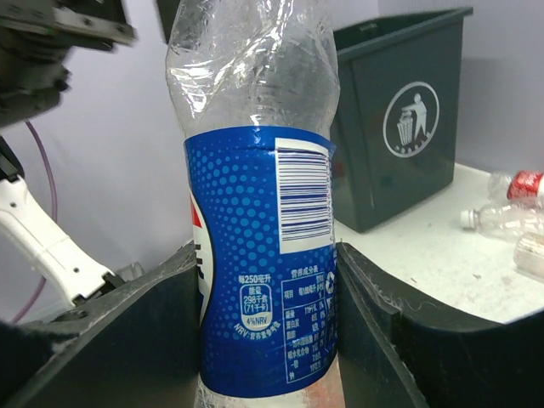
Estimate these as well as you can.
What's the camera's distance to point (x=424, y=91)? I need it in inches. Depth: 24.8 in.
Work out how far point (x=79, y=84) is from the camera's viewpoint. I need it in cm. Close to 65.5 cm.
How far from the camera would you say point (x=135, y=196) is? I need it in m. 0.768 m from the camera.
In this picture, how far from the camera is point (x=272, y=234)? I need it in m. Roughly 0.104 m from the viewpoint.
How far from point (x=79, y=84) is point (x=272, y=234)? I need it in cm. Roughly 68.5 cm in a straight line.
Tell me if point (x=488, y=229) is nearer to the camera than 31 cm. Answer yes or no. No
